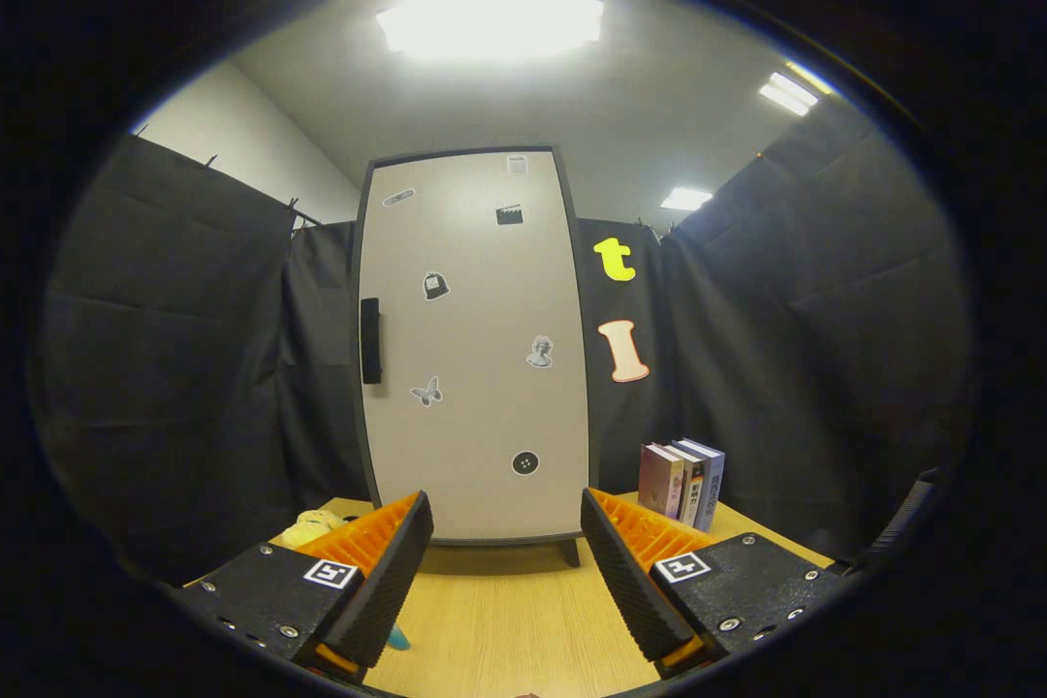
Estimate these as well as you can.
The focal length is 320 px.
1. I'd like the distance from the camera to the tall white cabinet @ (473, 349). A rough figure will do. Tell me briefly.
431 millimeters or so.
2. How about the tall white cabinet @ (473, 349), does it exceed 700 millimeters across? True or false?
false
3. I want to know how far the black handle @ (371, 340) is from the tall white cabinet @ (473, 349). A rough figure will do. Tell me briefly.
About 146 millimeters, straight-line.
